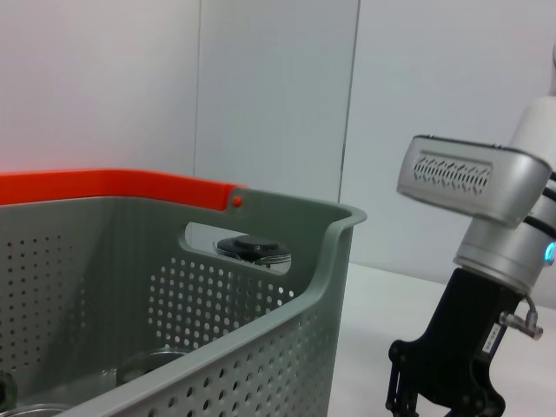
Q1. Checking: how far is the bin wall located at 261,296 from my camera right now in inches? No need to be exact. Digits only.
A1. 17

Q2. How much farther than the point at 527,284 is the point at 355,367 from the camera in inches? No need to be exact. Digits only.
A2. 8

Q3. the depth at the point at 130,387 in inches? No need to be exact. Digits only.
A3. 7

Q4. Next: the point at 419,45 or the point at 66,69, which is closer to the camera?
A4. point at 66,69

